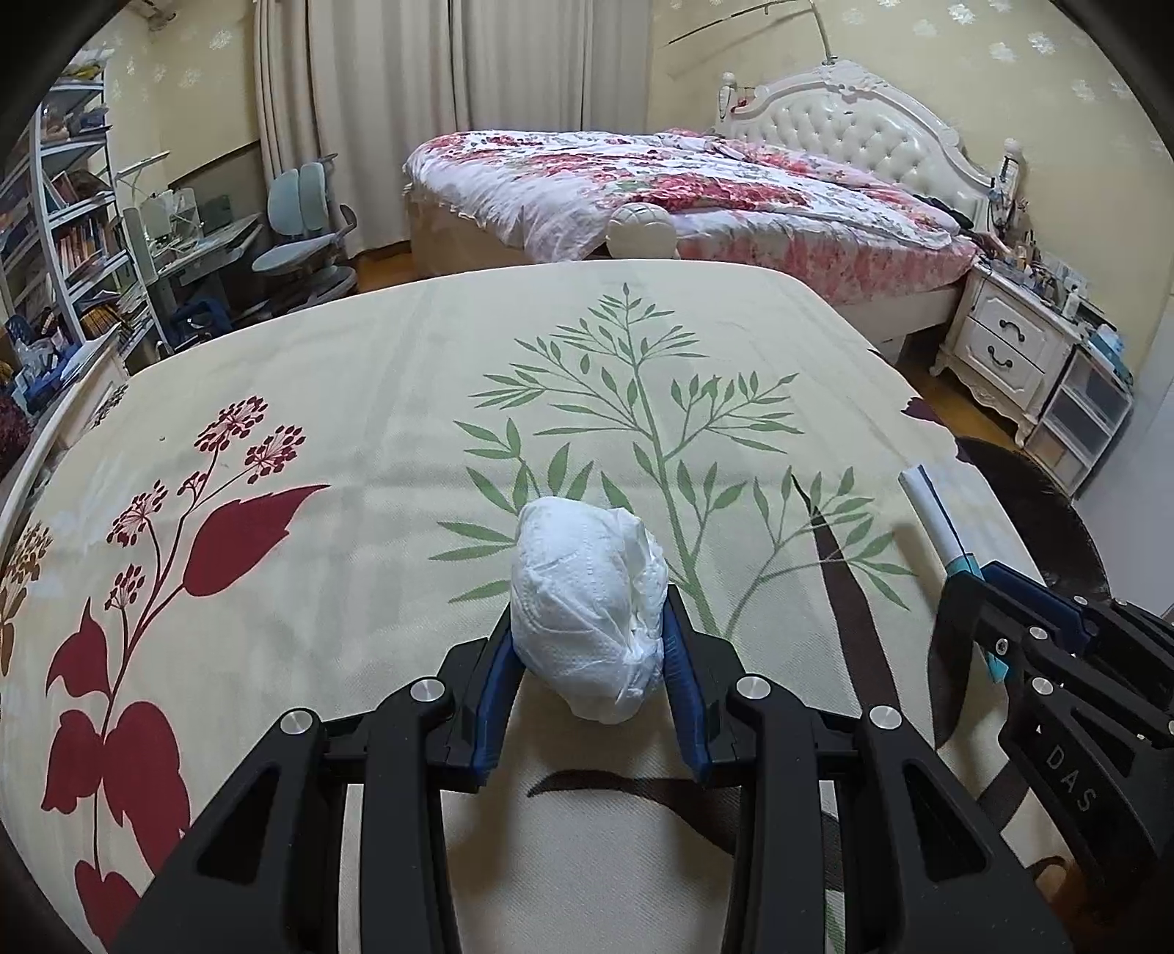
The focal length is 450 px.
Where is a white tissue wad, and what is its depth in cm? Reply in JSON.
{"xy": [588, 581], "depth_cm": 9.3}
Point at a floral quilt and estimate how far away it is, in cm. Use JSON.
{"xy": [853, 236], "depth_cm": 74.6}
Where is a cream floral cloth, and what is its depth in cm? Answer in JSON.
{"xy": [287, 518], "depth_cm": 16.4}
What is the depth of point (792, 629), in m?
0.134
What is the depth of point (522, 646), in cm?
9.2
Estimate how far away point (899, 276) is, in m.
0.913
